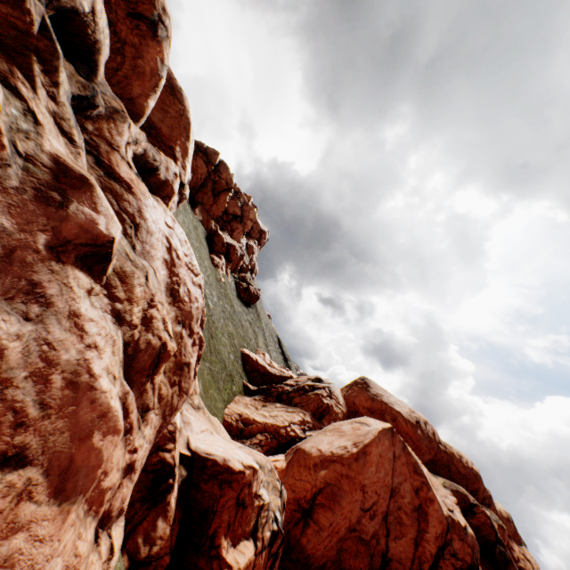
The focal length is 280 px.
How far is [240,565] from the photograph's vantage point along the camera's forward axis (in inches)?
412

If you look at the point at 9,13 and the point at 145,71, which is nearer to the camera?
the point at 9,13

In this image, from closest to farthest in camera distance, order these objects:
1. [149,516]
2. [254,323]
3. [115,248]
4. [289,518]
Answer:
1. [115,248]
2. [149,516]
3. [289,518]
4. [254,323]

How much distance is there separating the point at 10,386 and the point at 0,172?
6.06ft

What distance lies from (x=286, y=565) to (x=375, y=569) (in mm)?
10473

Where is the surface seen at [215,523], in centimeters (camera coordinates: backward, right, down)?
(-1023, -251, 856)

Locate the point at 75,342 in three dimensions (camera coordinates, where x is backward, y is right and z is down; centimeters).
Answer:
(-310, -228, 62)

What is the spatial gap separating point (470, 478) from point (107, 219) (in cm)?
4785

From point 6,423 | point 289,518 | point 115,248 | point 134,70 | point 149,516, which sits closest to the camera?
point 6,423

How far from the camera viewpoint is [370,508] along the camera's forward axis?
21.9m

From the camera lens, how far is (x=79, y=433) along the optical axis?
10.2 ft

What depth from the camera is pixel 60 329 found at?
2971 millimetres

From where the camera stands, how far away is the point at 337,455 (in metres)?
21.6

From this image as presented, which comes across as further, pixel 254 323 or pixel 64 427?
pixel 254 323

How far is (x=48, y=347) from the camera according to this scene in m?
2.82

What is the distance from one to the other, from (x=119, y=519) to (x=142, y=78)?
8.07 metres

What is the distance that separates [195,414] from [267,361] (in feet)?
122

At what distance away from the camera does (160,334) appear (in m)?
4.68

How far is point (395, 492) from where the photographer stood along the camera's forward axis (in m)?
23.6

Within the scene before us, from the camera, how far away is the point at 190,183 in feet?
167

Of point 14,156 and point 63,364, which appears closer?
point 14,156

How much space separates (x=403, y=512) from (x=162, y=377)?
91.4 ft

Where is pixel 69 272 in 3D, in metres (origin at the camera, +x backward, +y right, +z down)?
(-3.08, -2.32, -0.13)
